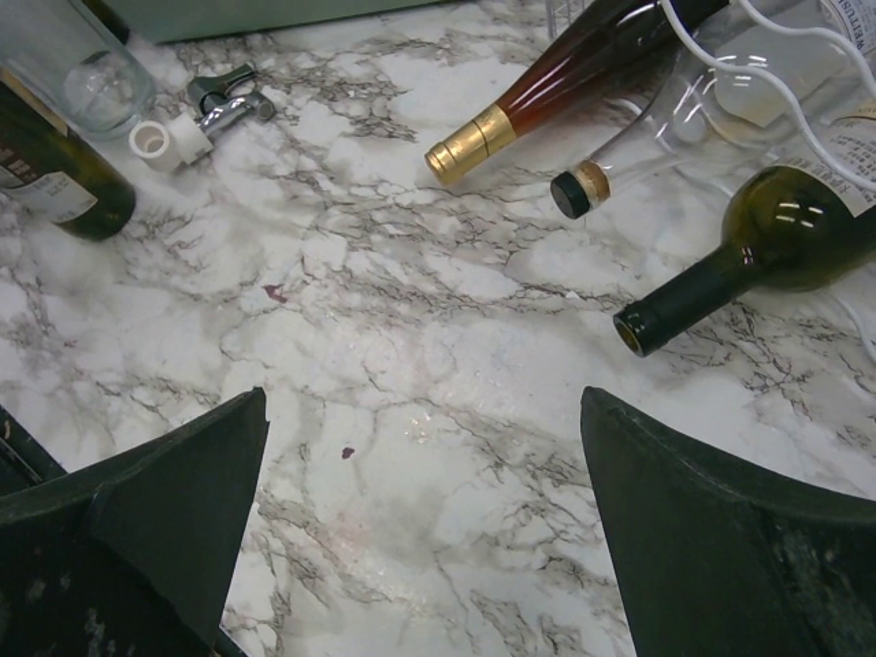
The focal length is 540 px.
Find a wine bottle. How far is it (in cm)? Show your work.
Location: (52, 171)
Edges: (16, 199), (74, 134)
Apparent size = √((74 − 16)² + (199 − 134)²) = 87 px
Real size ≈ 7.0 cm
Distance = focal length × real size ÷ apparent size = 540 × 7.0 ÷ 87 = 43.4 cm
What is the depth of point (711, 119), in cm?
36.9
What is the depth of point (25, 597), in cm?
6.5
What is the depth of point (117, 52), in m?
0.547
